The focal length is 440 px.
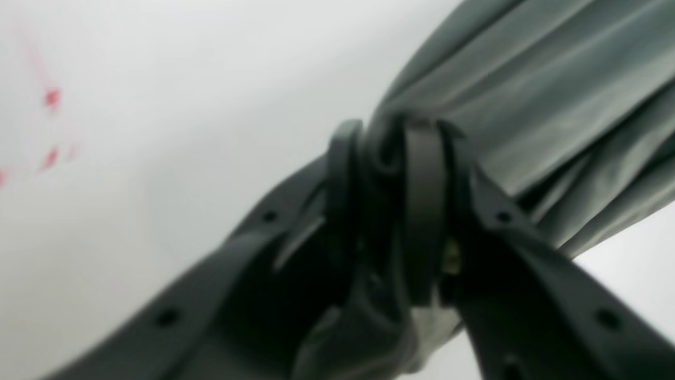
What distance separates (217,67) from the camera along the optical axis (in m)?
0.283

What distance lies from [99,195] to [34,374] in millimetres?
115

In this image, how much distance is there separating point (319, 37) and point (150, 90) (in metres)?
0.111

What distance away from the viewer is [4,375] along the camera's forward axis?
29.6 centimetres

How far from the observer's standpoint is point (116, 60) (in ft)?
0.956

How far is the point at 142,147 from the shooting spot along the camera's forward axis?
11.33 inches

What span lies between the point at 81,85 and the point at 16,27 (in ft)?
0.193

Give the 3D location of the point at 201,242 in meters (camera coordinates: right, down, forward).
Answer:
(-0.081, 0.032, 0.281)

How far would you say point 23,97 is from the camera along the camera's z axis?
299 mm

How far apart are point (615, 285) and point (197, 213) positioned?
259 millimetres

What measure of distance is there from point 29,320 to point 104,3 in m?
0.202

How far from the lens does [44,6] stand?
0.982ft

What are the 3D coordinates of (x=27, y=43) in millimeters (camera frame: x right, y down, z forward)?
(-195, -94, 300)

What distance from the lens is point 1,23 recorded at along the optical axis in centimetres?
30.3

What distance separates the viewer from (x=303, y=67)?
0.275 metres

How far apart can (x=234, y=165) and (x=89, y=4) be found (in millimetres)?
141

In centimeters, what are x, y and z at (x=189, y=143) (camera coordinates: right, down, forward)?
(-9.0, -2.9, 28.4)

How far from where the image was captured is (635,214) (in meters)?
0.239
